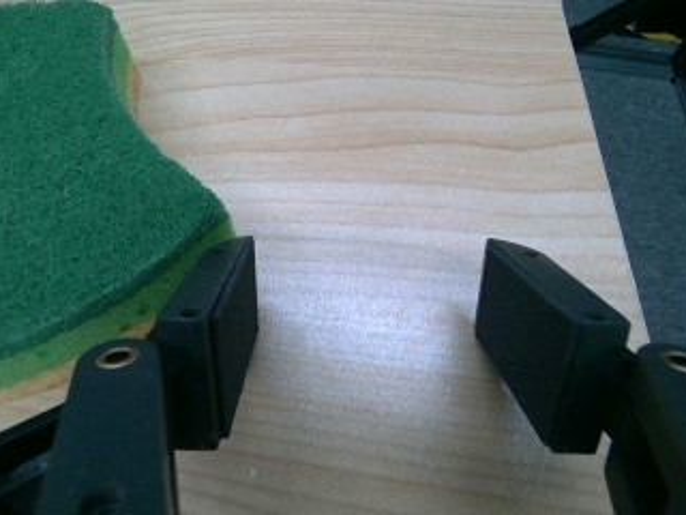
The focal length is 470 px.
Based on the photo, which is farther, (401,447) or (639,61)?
(639,61)

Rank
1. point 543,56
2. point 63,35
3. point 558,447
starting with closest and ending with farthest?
point 558,447
point 63,35
point 543,56

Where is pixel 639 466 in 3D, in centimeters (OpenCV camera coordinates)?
(4.1, 2.9, 6.5)

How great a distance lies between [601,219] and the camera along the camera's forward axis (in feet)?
0.420

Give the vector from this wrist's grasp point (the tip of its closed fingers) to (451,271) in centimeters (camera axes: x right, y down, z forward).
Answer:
(2.2, -0.3, 0.8)

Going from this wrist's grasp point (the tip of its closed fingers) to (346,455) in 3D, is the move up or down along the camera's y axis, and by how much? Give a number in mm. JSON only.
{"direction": "down", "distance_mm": 36}

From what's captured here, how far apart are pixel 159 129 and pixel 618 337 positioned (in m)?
0.130

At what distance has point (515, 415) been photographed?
10.5 cm

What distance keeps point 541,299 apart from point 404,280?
0.046 meters

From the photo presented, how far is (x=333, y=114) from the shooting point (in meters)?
0.145

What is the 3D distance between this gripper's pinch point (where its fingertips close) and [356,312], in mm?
7

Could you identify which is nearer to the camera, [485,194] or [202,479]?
[202,479]

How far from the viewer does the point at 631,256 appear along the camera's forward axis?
0.969 meters

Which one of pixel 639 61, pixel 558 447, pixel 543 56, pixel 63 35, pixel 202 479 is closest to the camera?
pixel 558 447

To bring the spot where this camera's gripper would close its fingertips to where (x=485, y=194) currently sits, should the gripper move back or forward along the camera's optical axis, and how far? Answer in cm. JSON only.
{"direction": "forward", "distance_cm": 1.9}

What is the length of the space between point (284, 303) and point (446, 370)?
4.2 centimetres

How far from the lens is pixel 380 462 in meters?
0.100

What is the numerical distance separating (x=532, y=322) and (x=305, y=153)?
0.273ft

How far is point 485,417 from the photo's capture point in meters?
0.105

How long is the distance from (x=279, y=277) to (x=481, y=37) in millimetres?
115

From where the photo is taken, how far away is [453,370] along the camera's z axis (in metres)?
0.109

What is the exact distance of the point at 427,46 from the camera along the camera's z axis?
161 millimetres

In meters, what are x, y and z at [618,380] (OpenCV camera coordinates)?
(0.041, 0.018, 0.070)

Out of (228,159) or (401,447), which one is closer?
(401,447)

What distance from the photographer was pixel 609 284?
0.119 metres

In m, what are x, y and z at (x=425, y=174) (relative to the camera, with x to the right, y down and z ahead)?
(0.024, -0.024, 0.135)
